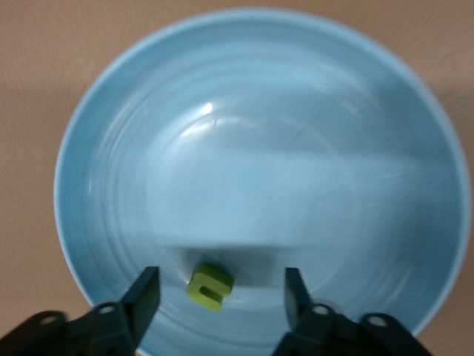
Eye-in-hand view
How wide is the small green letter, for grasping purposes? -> Just about 2.4 centimeters.
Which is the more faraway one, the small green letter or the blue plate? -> Looks like the small green letter.
